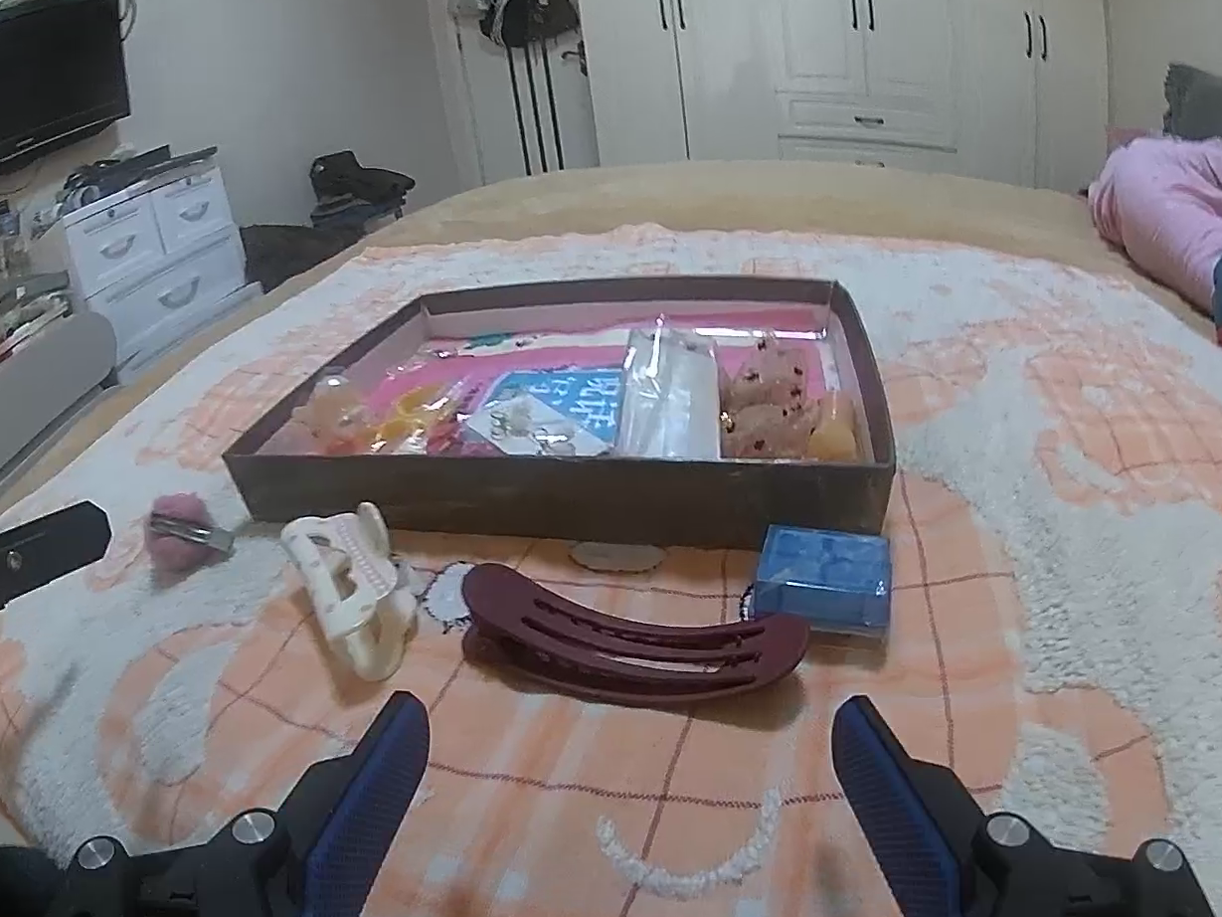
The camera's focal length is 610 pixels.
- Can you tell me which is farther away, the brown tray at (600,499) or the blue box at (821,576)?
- The brown tray is the farther one.
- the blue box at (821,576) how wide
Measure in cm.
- That'd be about 4.1 cm.
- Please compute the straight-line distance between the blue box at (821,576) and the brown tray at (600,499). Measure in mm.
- It comes to 87 mm.
